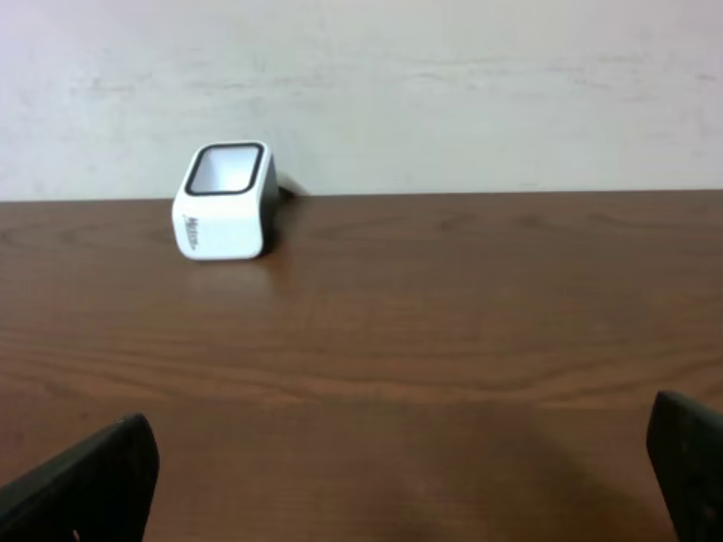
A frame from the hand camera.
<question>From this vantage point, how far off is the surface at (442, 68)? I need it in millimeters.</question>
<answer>524 mm.</answer>
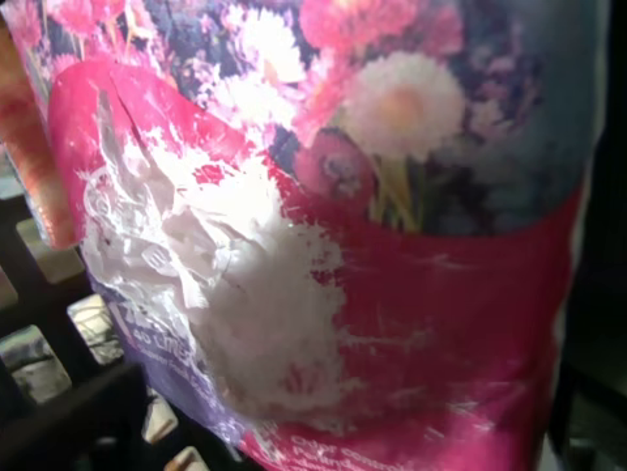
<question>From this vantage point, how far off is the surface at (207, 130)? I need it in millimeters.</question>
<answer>77 mm.</answer>
